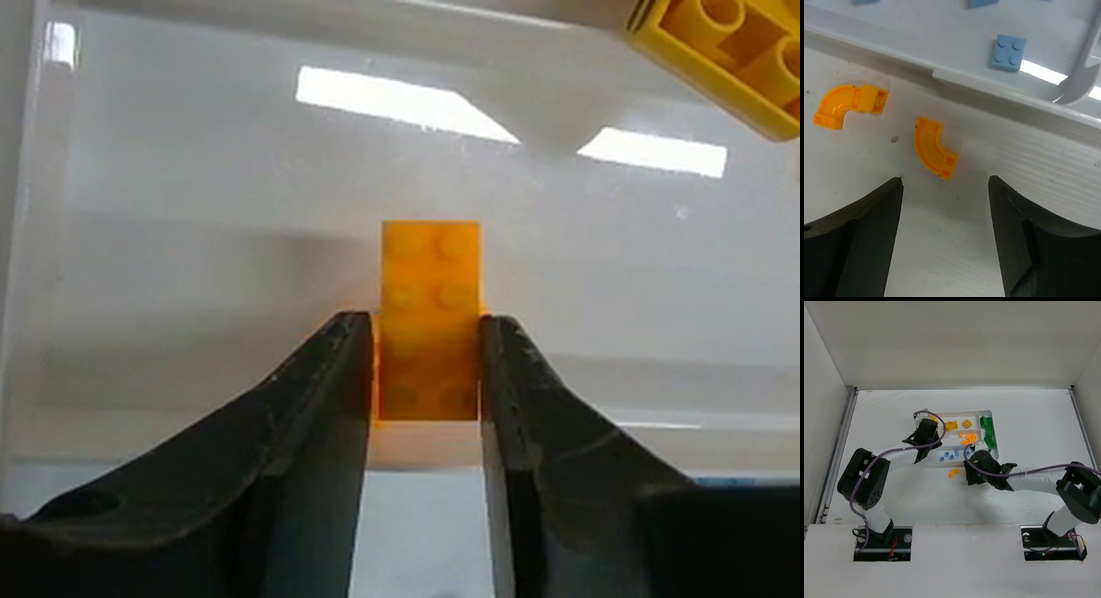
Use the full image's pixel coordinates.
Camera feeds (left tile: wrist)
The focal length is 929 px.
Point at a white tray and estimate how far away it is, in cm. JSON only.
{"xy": [221, 161], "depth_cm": 17.8}
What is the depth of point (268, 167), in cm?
18.0
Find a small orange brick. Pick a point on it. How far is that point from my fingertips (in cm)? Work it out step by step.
Where the fingertips would meet: at (437, 334), depth ≈ 14.9 cm
Small orange brick: at (429, 322), depth ≈ 14.5 cm
Forward = object depth - fingertip depth = 14.5 - 14.9 = -0.4 cm
Right of the fingertips ≈ -0.1 cm
Down from the fingertips ≈ -0.2 cm
Total distance = √(forward² + right² + down²) = √((-0.4)² + (-0.1)² + (-0.2)²) = 0.5 cm
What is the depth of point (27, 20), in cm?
16.8
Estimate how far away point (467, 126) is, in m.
0.192
